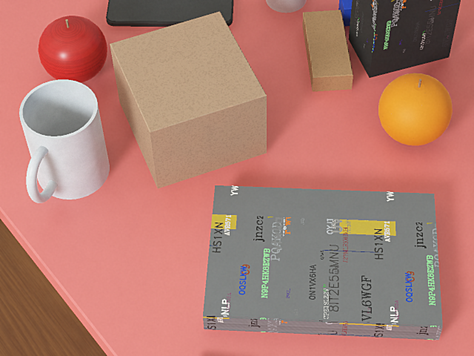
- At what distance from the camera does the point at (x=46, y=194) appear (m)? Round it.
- It's 1.02 m away.
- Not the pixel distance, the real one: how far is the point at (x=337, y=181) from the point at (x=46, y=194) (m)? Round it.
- ~0.29 m
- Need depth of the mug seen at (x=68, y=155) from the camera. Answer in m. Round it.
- About 1.00 m from the camera.
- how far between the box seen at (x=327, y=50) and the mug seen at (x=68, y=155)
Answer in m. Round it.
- They're about 0.32 m apart.
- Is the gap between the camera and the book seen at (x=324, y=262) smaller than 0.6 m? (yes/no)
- no
